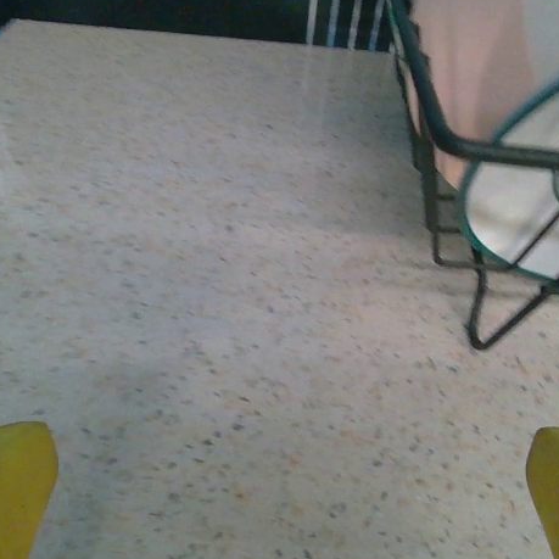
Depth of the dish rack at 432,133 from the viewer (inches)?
4.4 inches.

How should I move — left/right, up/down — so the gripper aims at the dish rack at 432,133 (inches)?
1.3 inches to the right / 2.1 inches up.

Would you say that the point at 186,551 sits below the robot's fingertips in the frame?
Yes.

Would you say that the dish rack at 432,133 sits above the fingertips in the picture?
Yes.

